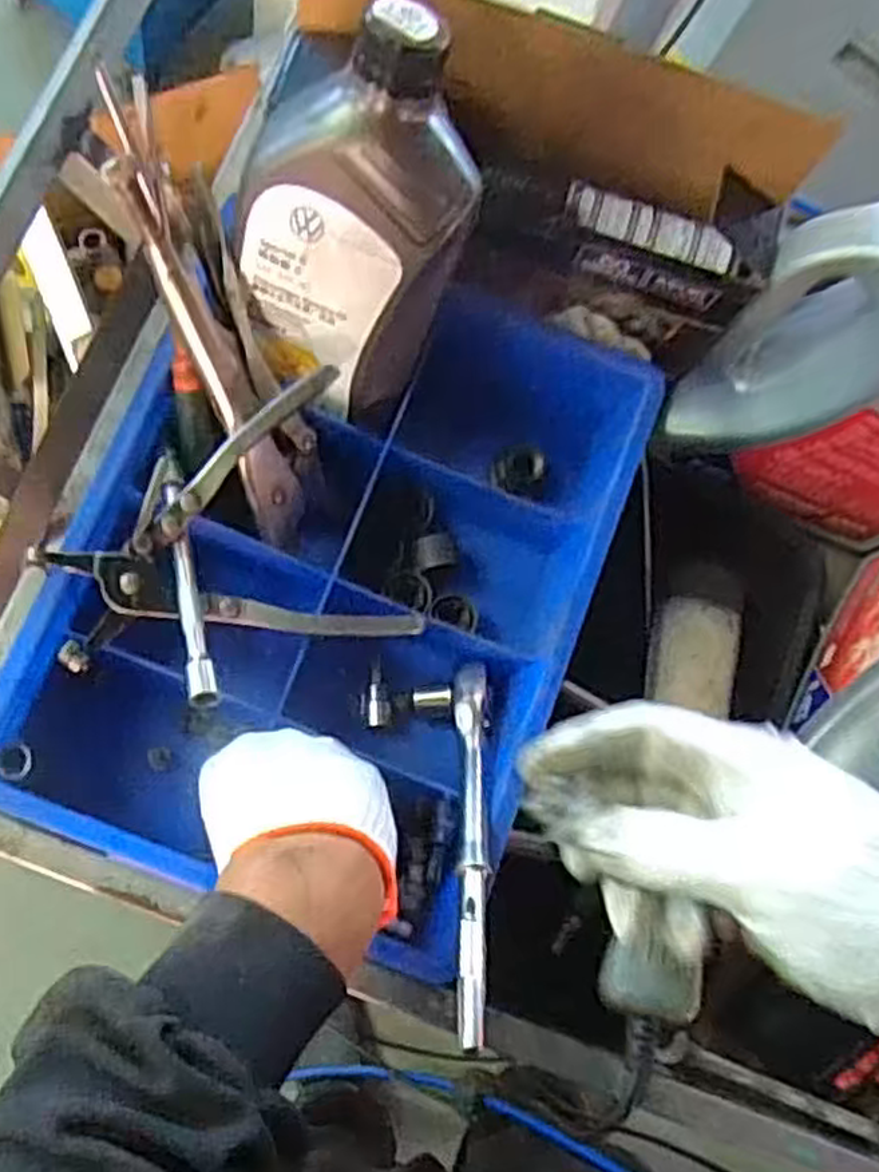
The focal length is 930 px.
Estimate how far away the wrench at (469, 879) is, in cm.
47.7
